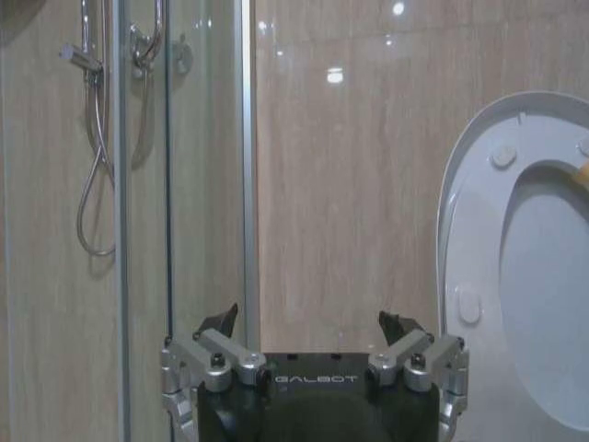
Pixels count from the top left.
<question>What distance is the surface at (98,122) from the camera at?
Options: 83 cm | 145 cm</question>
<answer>83 cm</answer>
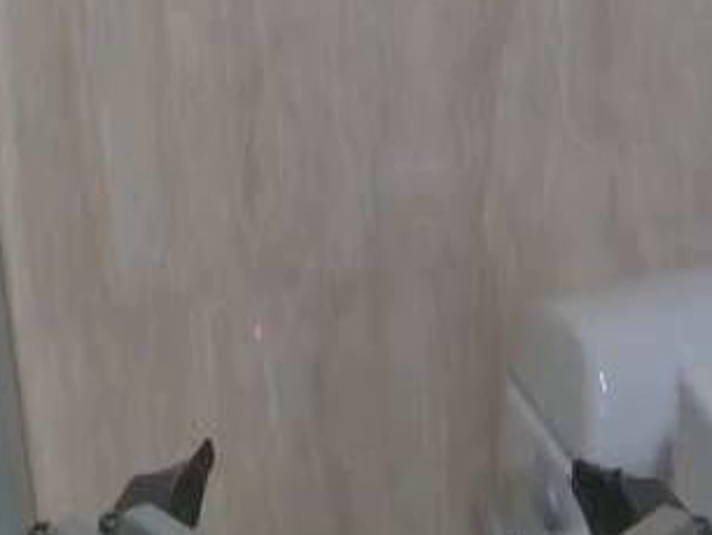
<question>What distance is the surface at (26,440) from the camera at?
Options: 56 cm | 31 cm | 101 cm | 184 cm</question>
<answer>56 cm</answer>
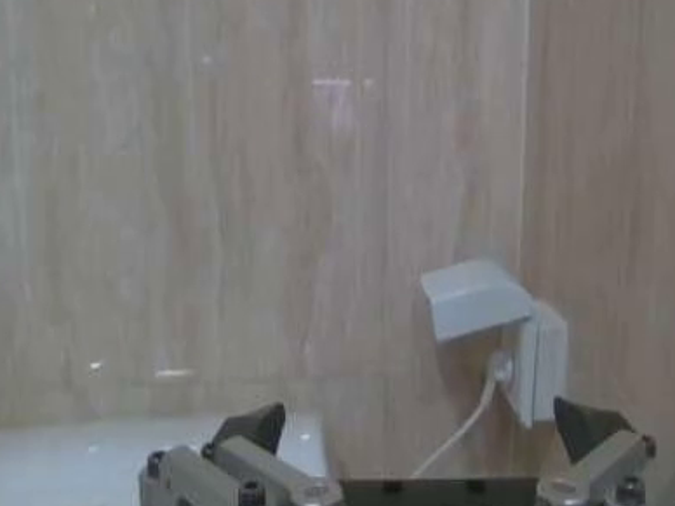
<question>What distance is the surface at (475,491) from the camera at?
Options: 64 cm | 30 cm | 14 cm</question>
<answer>14 cm</answer>
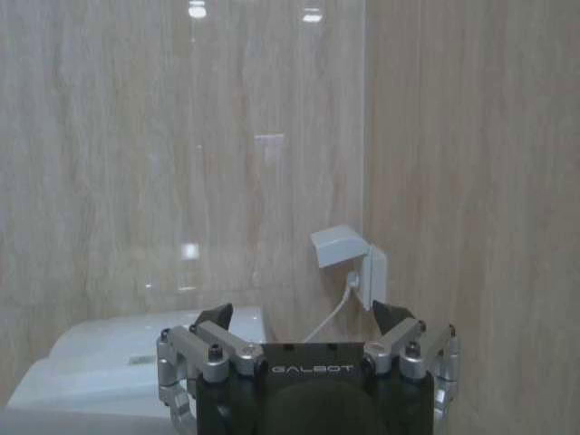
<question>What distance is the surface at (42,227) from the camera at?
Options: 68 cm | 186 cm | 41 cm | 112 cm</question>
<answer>68 cm</answer>
